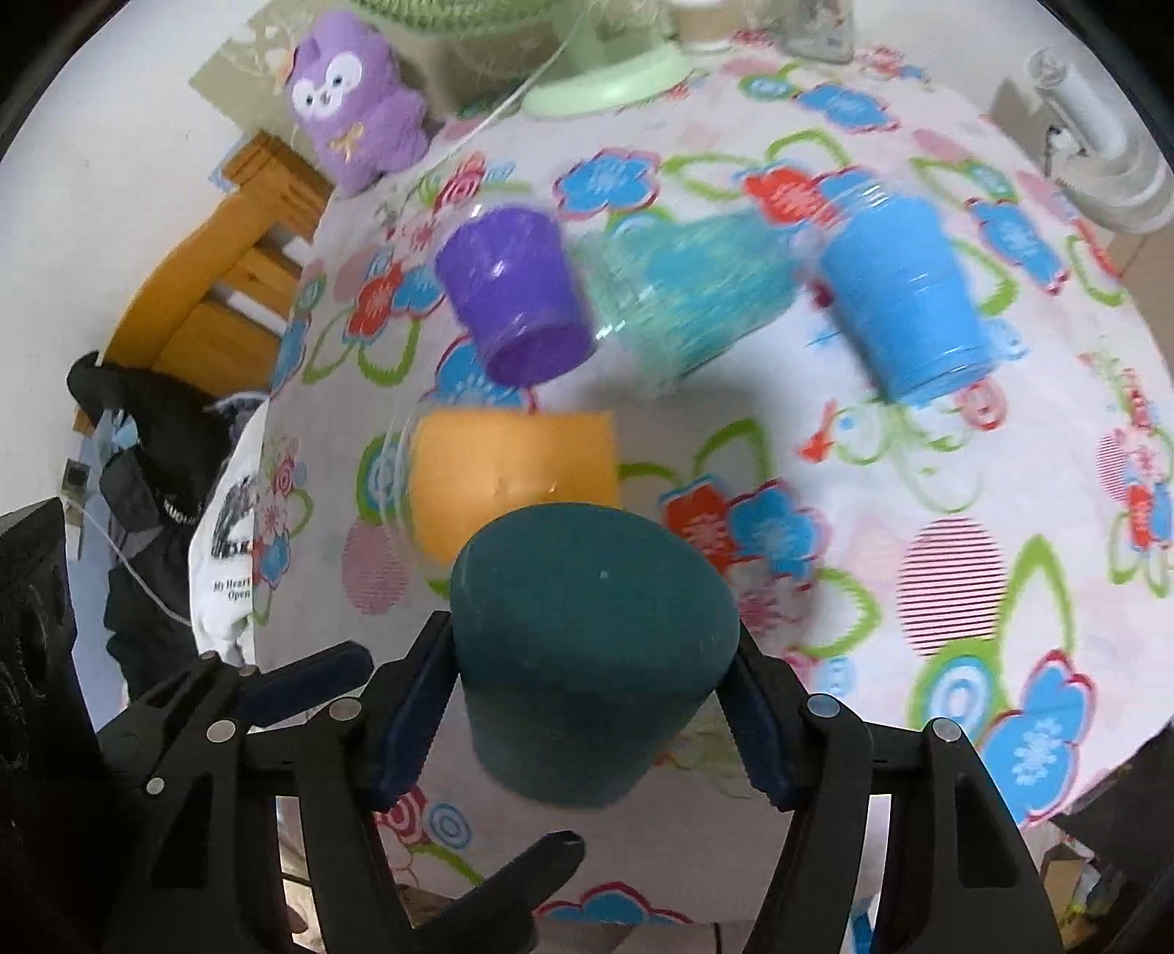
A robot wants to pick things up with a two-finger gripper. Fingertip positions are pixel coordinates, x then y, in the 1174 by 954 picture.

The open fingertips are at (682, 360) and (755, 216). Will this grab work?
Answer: No

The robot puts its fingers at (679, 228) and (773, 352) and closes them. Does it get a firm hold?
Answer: Yes

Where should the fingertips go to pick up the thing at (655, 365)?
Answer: [[587, 268], [685, 402]]

